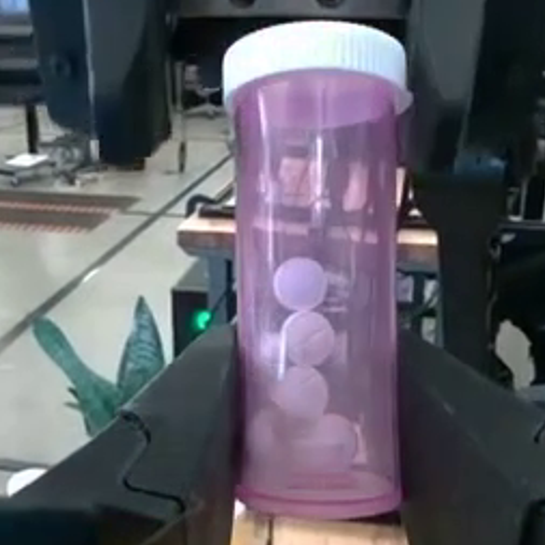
the pink bottle at (x=313, y=74) est. width ... 0.8 inches
the pink bottle at (x=313, y=74) end-to-end length ... 2.6 inches
the pink bottle at (x=313, y=74) range from camera ... 3.8 inches
